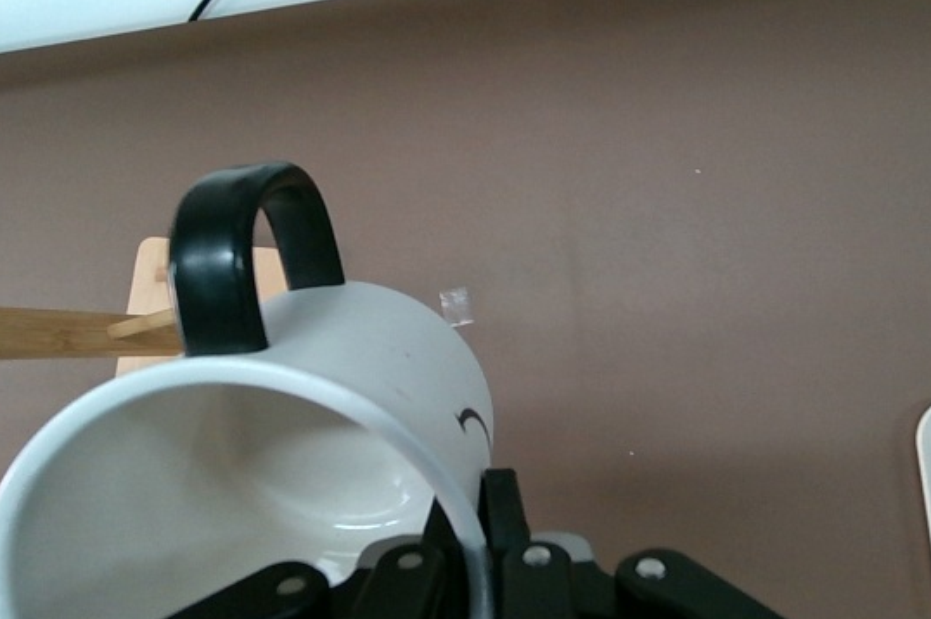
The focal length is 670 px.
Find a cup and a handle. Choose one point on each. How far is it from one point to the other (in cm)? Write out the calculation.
Cup: pixel (319, 455), depth ≈ 20.7 cm
Handle: pixel (211, 268), depth ≈ 12.5 cm
Gap in the image plane ≈ 6.0 cm
Depth gap = 20.7 - 12.5 = 8.2 cm
Straight-line distance = sqrt(gap in the image plane^2 + depth gap^2) = sqrt(6.0^2 + 8.2^2) = 10.2 cm
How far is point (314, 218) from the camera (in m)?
0.177
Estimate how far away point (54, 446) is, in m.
0.120
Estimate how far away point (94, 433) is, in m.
0.131
